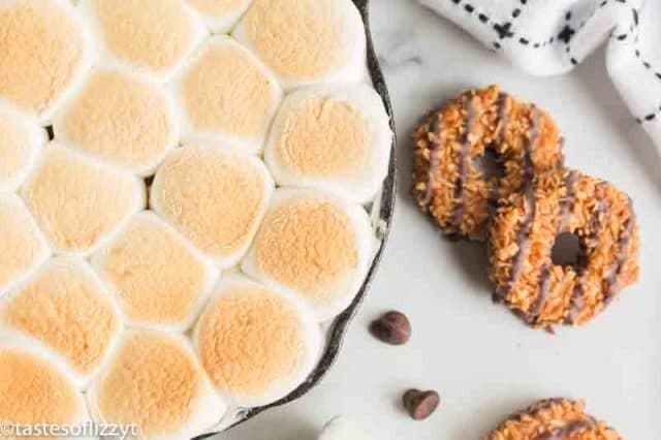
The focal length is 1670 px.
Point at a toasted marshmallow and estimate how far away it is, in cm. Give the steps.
Position in the image: (312, 249)
Endpoints: (266, 214), (359, 284)
Span in pixels = √((359 − 266)² + (284 − 214)²) = 116 px
Actual span ≈ 3.4 cm
Depth = focal length × actual span / span in pixels = 1670 × 3.4 / 116 = 48.9 cm
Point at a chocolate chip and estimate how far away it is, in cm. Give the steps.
Position in the image: (391, 328)
Endpoints: (370, 327), (410, 330)
Span in pixels = √((410 − 370)² + (330 − 327)²) = 40 px
Actual span ≈ 1.4 cm
Depth = focal length × actual span / span in pixels = 1670 × 1.4 / 40 = 58.5 cm
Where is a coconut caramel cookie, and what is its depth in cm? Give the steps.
Position in the image: (538, 240)
Endpoints: (513, 310), (612, 186)
Span in pixels = √((612 − 513)² + (310 − 186)²) = 159 px
Actual span ≈ 5.3 cm
Depth = focal length × actual span / span in pixels = 1670 × 5.3 / 159 = 55.7 cm
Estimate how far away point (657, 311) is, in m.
0.583
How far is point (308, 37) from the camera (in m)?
0.493
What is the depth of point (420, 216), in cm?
57.6
